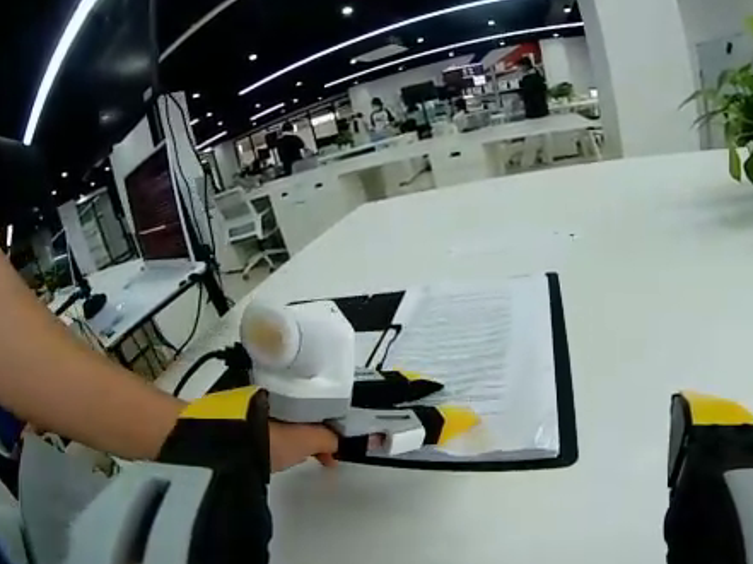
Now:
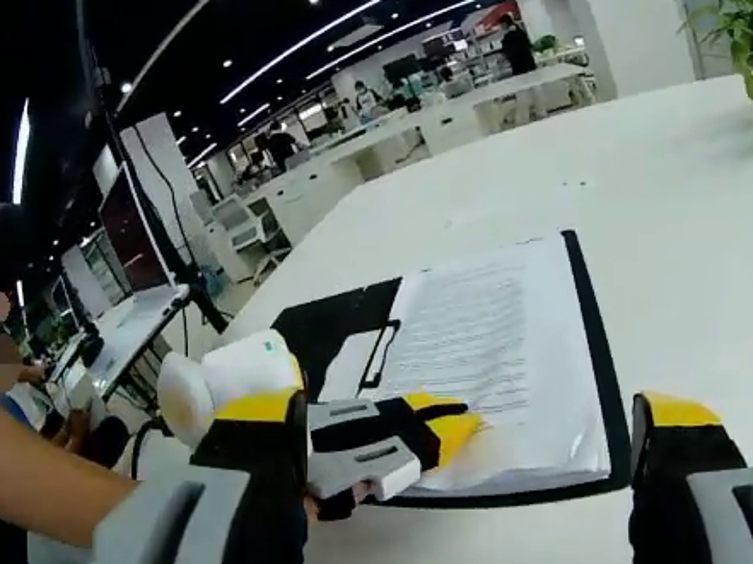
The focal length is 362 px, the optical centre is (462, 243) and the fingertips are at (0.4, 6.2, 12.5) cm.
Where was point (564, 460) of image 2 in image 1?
[530, 442]
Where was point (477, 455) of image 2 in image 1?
[461, 433]
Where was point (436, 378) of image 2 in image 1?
[429, 372]
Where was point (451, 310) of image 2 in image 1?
[446, 322]
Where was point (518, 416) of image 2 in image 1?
[495, 406]
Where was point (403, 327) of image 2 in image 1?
[404, 330]
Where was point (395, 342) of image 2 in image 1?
[396, 342]
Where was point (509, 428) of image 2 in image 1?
[488, 414]
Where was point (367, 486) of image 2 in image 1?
[381, 438]
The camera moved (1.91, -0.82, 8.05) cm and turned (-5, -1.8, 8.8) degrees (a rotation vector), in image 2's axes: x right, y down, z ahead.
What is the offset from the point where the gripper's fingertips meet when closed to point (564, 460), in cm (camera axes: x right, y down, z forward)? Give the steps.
Match in image 1: (530, 442)
Lens distortion: too large to triangulate
Depth by eye: about 18.3 cm
Right of the camera: about 6.2 cm
Down from the camera: about 13.1 cm
From the fingertips = (right, down, depth) - fingertips = (6.2, 13.1, 18.3) - (0.4, 6.2, 12.5) = (5.8, 6.9, 5.8) cm
If I closed now, would that point be between the fingertips? no
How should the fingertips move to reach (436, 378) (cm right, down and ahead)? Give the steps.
Match in image 1: (429, 372)
Lens distortion: small
With the camera's turn undone = (429, 372) rotated by (5, 1.8, -8.8) degrees = (458, 340)
Parallax in y = 340 - 378 = -38 px
Pixels from centre = 340 - 243 = 97 px
Depth = (focal length * move down - pixels from centre * move ahead) / parallax = (362 * (-0.82) - 97 * 8.05) / (-38) = (-296.84 - 780.85) / (-38) = -1077.69 / (-38) = 28.4 cm
Right of the camera: about -2.2 cm
Down from the camera: about 11.2 cm
From the fingertips = (right, down, depth) - fingertips = (-2.2, 11.2, 28.4) - (0.4, 6.2, 12.5) = (-2.6, 5.0, 15.9) cm
If I closed now, would that point be between the fingertips? no
